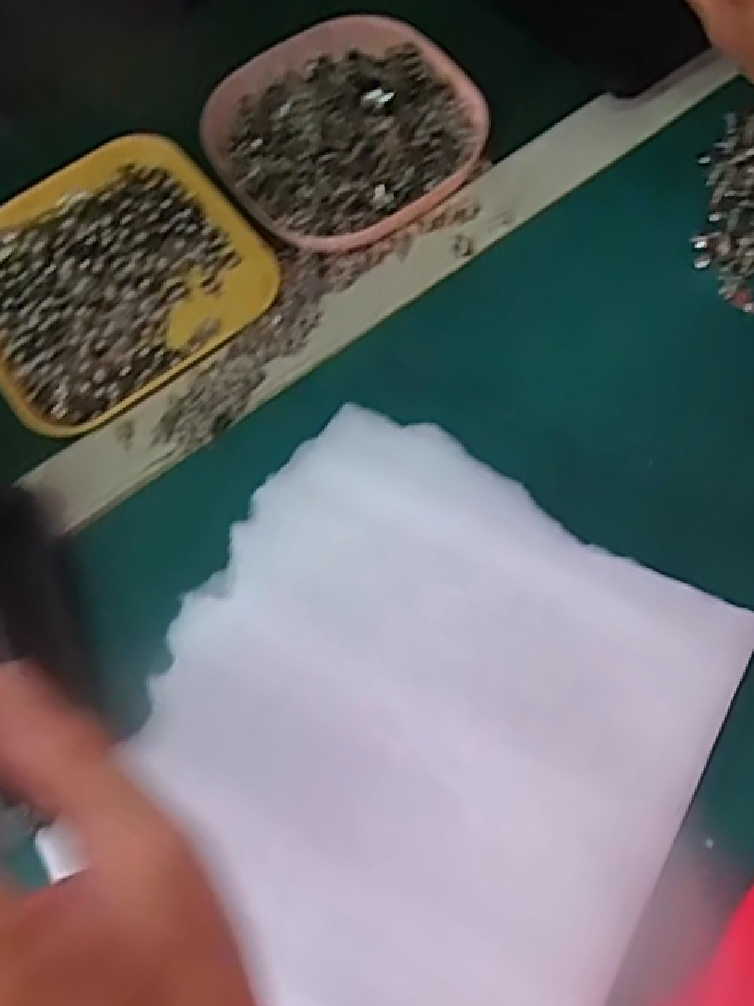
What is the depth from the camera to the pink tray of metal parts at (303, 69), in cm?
45.4
